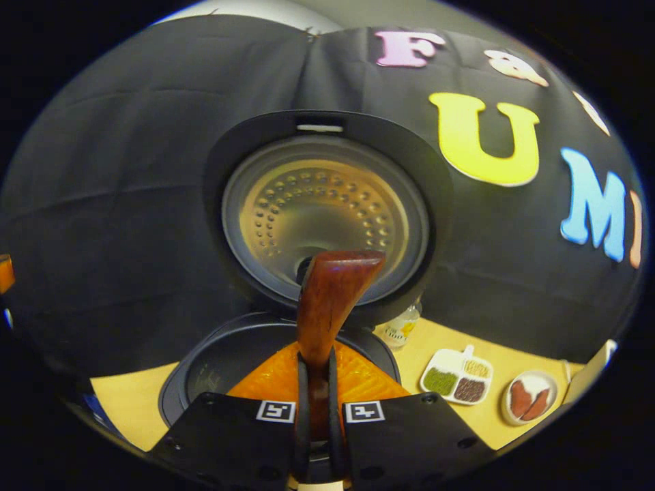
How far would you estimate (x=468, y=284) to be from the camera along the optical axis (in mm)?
527

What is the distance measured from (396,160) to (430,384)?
414 mm

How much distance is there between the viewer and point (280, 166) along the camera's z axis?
0.146m

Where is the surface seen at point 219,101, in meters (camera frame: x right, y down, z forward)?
(-0.356, -0.560, 0.514)

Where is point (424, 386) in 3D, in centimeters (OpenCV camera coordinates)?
(18.0, 28.7, 28.9)

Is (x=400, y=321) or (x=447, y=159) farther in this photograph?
(x=447, y=159)

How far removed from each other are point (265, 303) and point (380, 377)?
0.601 ft

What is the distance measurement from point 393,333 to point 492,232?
40.6 centimetres

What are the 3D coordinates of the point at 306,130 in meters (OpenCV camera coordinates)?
(-0.012, -0.080, 0.117)

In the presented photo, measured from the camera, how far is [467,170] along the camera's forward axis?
46.5 cm

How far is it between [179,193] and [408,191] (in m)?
0.643

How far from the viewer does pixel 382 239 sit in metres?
0.171

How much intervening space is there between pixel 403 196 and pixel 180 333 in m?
0.822

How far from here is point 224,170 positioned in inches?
5.76

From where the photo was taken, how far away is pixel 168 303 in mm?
550

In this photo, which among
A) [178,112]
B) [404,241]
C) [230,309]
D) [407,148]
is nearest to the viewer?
[407,148]

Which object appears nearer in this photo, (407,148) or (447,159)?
(407,148)

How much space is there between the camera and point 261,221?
0.187 m

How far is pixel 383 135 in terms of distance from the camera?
114mm

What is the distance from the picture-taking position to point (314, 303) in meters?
0.090

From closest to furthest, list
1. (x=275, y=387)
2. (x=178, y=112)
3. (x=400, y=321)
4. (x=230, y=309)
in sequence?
(x=275, y=387) < (x=400, y=321) < (x=178, y=112) < (x=230, y=309)

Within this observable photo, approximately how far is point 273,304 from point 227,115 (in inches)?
28.23

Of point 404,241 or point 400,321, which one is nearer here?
point 404,241
